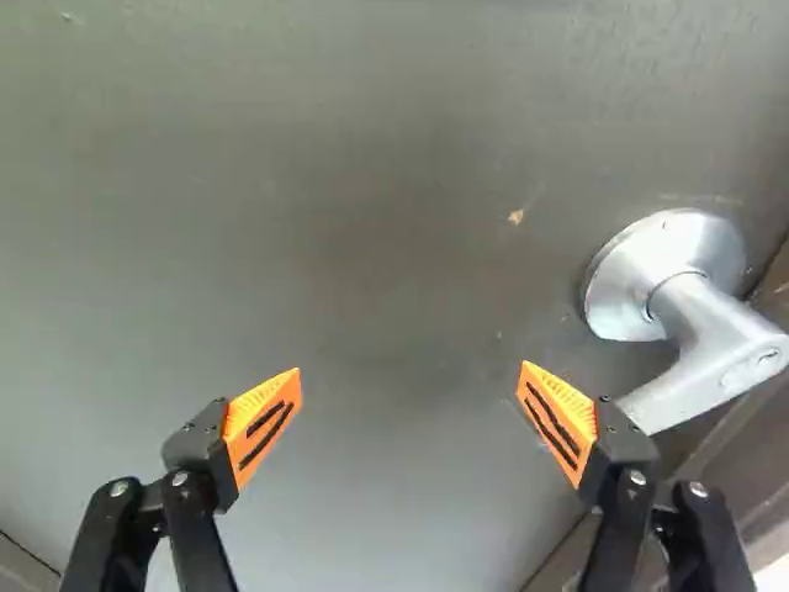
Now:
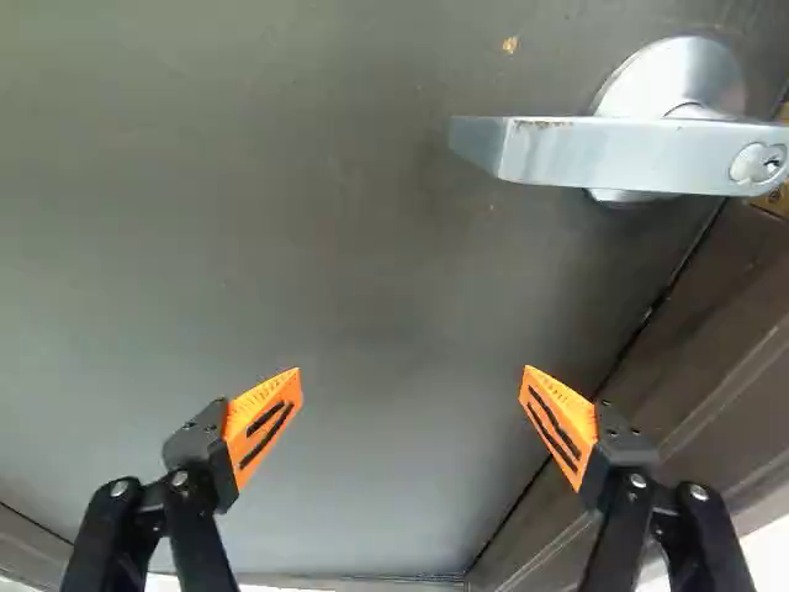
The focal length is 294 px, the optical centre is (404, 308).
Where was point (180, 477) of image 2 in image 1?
on the gripper
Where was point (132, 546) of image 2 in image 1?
on the gripper
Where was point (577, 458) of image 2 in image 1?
on the gripper
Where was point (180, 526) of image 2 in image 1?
on the gripper
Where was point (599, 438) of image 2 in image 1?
on the gripper
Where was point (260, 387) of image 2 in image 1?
on the gripper
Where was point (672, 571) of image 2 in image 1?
on the gripper
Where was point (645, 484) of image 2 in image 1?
on the gripper
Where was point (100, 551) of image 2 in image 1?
on the gripper
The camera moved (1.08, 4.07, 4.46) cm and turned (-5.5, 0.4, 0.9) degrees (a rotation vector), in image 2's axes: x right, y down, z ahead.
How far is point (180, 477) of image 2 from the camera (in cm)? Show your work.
Same point in image 1: it moves with the camera, so can't triangulate
Estimated depth ~ 10.0 cm
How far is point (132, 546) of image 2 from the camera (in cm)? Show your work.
Same point in image 1: it moves with the camera, so can't triangulate
Estimated depth ~ 9.5 cm
